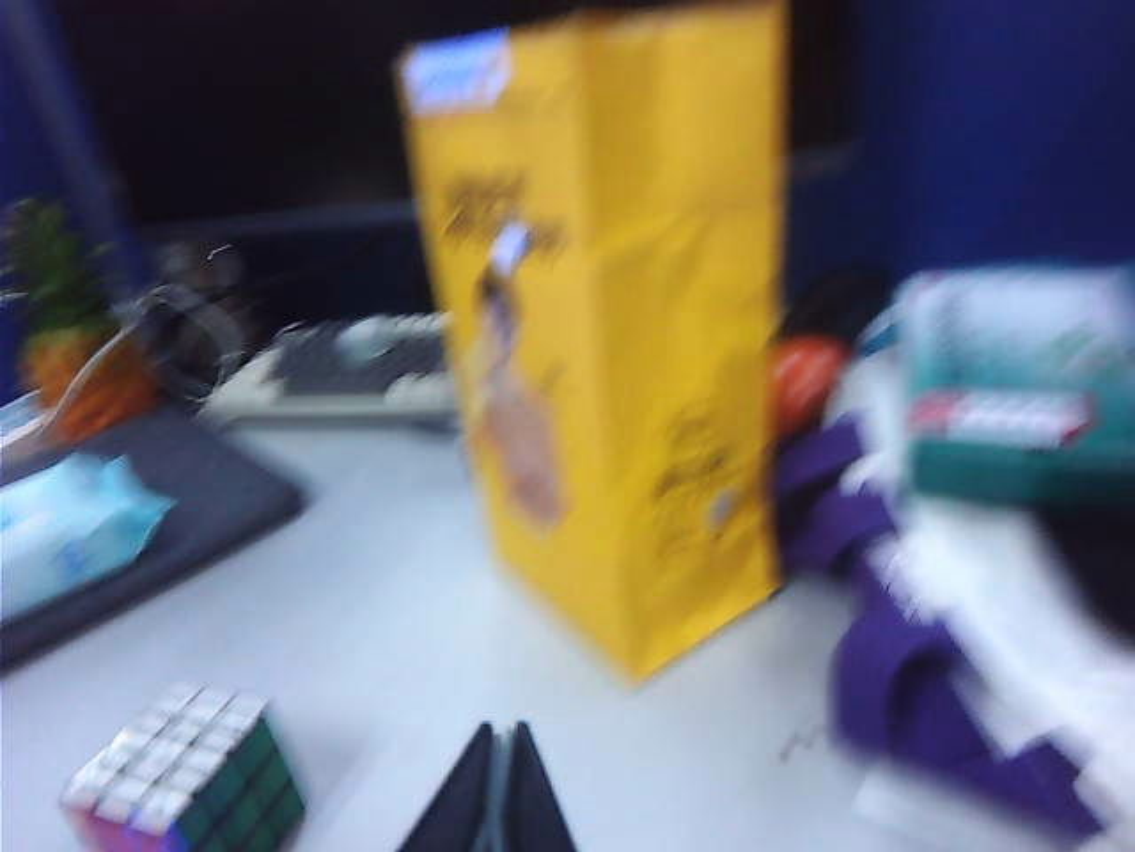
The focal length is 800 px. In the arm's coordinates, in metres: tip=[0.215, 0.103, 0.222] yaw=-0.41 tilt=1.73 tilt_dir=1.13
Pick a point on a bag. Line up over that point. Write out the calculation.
Bag: at (623, 355)
Spot straight below the gripper: below the picture
Gap right in the picture: about 0.017 m
Gap up in the picture: about 0.239 m
Picture right, in the arm's axes = (cos(yaw), sin(yaw)) = (cos(-0.41), sin(-0.41)) = (0.917, -0.399)
Picture up, in the arm's axes = (-sin(yaw), cos(yaw)) = (0.399, 0.917)
Move = gap right * picture right + gap up * picture up = 0.017 * (0.917, -0.399) + 0.239 * (0.399, 0.917) = (0.111, 0.212) m
New position = tip + move = (0.215, 0.103) + (0.111, 0.212) = (0.326, 0.315) m
Distance to move = sqrt(0.111^2 + 0.212^2) = 0.239 m
Already lined up (within 0.02 m)? 0.239 >= 0.02, so no
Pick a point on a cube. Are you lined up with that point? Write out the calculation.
Cube: at (178, 773)
Spot straight below the gripper: below the picture
Gap right in the picture: about -0.175 m
Gap up in the picture: about 0.160 m
Picture right, in the arm's axes = (cos(yaw), sin(yaw)) = (cos(-0.41), sin(-0.41)) = (0.917, -0.399)
Picture up, in the arm's axes = (-sin(yaw), cos(yaw)) = (0.399, 0.917)
Move = gap right * picture right + gap up * picture up = -0.175 * (0.917, -0.399) + 0.160 * (0.399, 0.917) = (-0.097, 0.217) m
New position = tip + move = (0.215, 0.103) + (-0.097, 0.217) = (0.118, 0.320) m
Distance to move = sqrt((-0.097)^2 + 0.217^2) = 0.238 m
Lined up (within 0.02 m)? 0.238 >= 0.02, so no
